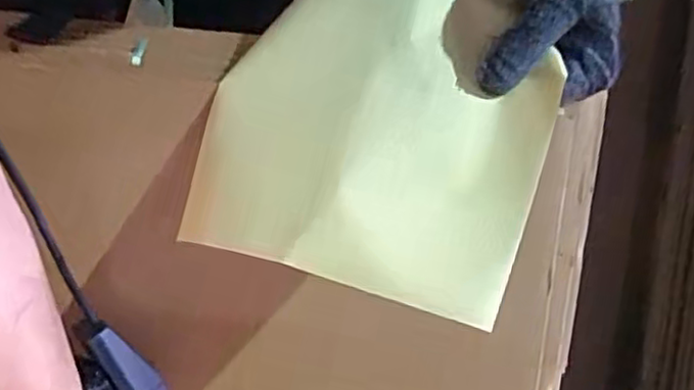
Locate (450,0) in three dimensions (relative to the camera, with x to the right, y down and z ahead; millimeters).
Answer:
(66, -125, 448)

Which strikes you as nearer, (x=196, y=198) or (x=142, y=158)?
(x=196, y=198)

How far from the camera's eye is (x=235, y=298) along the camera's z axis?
45.6 centimetres

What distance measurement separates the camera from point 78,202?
0.484 meters

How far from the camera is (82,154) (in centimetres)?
48.9

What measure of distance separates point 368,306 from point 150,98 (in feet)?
0.735

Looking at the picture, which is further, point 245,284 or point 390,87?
point 245,284

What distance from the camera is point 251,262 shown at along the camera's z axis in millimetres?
460

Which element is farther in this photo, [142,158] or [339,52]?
[142,158]

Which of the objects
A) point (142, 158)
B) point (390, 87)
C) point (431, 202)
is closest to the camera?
point (431, 202)

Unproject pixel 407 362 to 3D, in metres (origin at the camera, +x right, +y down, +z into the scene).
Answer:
(0.043, 0.120, 0.487)

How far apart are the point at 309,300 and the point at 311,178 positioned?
5.65 inches

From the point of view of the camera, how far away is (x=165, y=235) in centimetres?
44.8

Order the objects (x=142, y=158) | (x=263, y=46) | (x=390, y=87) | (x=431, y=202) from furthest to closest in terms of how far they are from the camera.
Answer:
(x=142, y=158)
(x=263, y=46)
(x=390, y=87)
(x=431, y=202)

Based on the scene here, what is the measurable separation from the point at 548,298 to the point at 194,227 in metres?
0.240

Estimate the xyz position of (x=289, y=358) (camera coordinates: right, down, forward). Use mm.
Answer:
(-42, 118, 491)

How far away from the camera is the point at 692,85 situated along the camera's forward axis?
0.858 meters

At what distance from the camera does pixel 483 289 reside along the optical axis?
341 mm

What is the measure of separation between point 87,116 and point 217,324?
17.7 centimetres

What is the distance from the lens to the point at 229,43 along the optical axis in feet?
1.767

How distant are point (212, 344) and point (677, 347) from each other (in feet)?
2.261

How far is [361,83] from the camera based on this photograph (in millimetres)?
412

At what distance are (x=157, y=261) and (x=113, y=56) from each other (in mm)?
162
